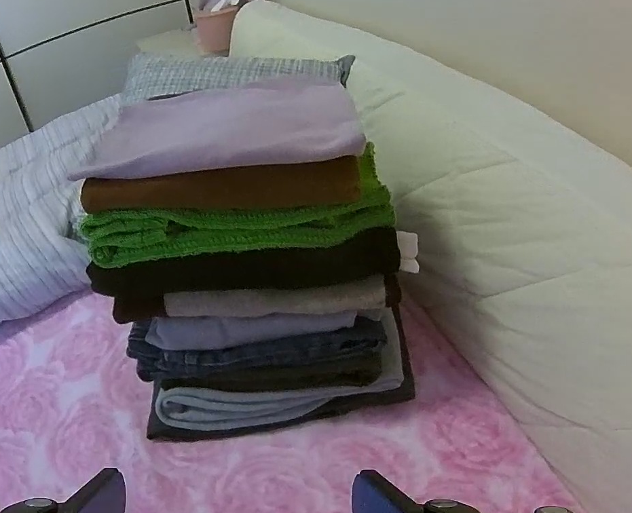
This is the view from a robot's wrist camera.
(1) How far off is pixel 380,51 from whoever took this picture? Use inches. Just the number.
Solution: 33.0
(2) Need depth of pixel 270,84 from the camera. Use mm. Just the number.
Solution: 550
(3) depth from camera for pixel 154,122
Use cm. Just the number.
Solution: 49.8
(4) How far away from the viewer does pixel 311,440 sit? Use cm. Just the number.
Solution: 60.2
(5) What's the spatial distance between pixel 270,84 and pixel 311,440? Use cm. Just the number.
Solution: 42.8
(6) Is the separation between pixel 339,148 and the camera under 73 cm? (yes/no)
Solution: Yes.
